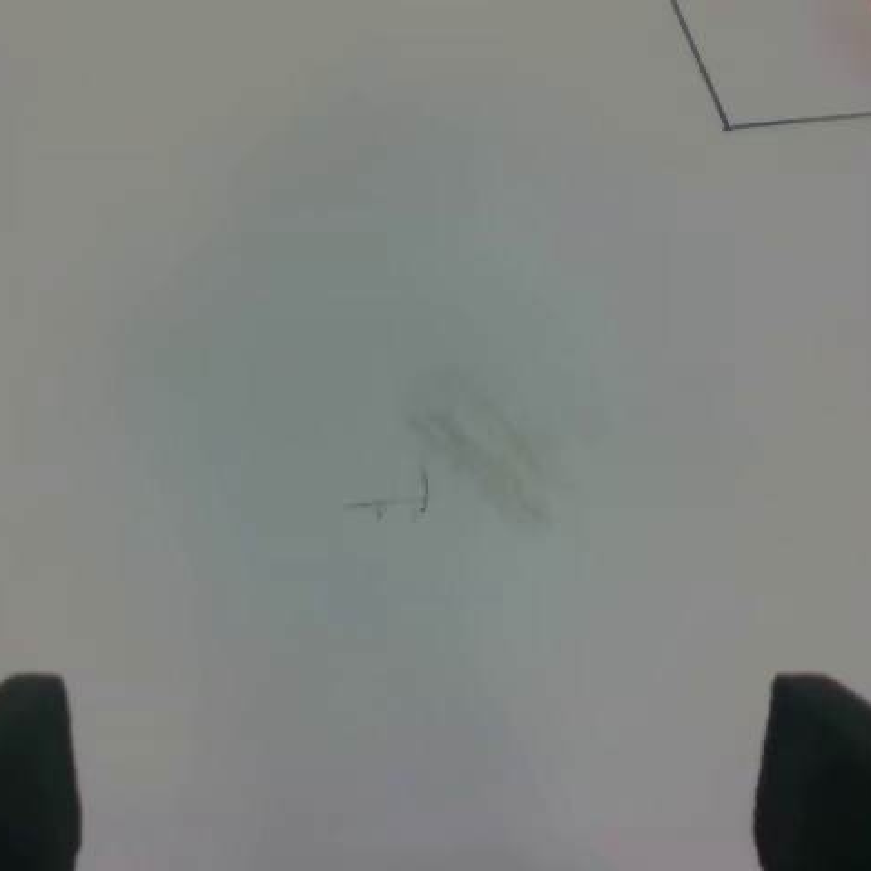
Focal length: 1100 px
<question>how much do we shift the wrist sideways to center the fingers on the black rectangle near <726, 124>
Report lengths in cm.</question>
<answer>right by 14.8</answer>
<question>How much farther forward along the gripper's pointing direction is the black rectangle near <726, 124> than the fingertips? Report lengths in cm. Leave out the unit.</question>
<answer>41.6</answer>
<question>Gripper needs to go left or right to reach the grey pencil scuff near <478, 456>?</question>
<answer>right</answer>
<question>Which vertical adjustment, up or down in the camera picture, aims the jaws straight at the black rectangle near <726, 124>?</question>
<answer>up</answer>
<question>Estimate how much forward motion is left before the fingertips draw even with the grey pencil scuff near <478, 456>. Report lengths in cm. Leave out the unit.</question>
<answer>27.1</answer>
